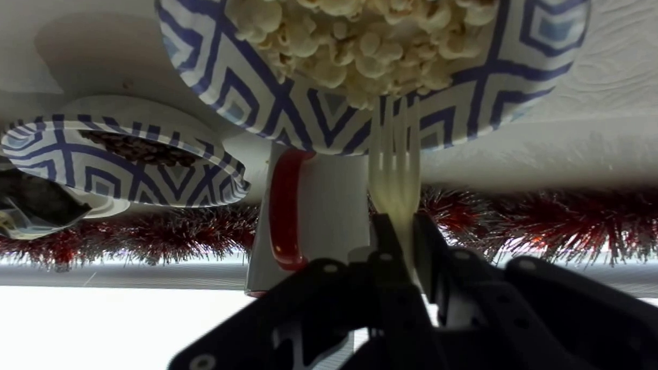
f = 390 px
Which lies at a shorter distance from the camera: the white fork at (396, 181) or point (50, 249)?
The white fork at (396, 181).
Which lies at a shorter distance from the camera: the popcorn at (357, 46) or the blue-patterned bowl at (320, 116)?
The popcorn.
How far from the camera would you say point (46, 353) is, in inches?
25.5 inches.
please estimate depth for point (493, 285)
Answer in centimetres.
10.1 centimetres.
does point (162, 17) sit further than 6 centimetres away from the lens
Yes.
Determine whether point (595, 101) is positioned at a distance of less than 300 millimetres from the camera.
Yes.
